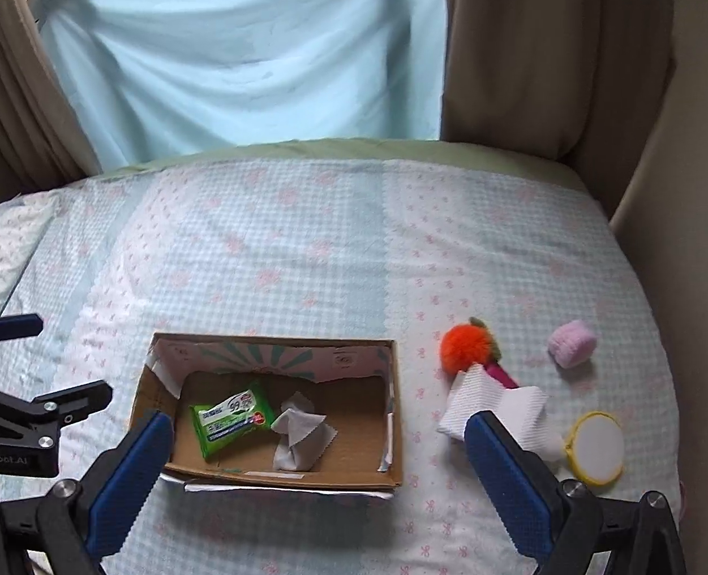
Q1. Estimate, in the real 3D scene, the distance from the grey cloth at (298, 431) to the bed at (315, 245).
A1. roughly 343 mm

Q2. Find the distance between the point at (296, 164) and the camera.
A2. 759 mm from the camera.

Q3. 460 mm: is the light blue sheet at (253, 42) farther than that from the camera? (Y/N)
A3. Y.

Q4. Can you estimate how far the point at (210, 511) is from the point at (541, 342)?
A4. Just about 542 mm.

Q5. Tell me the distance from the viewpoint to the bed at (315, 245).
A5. The depth is 619 mm.

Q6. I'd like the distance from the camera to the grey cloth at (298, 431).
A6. That's 379 mm.

